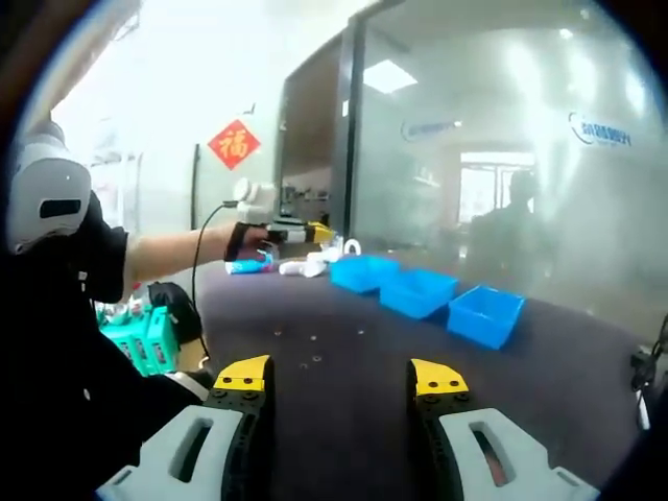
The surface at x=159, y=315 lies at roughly 98.9 cm from the camera.
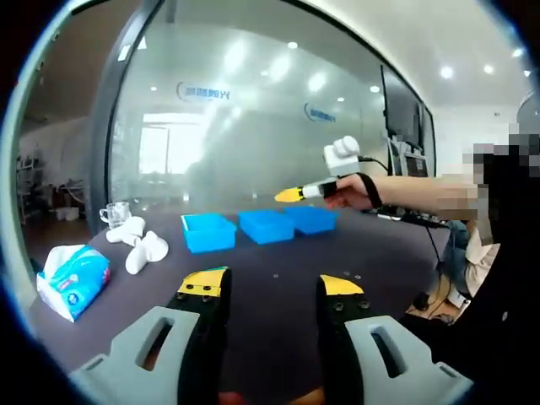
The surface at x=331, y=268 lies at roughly 31.7 cm from the camera.
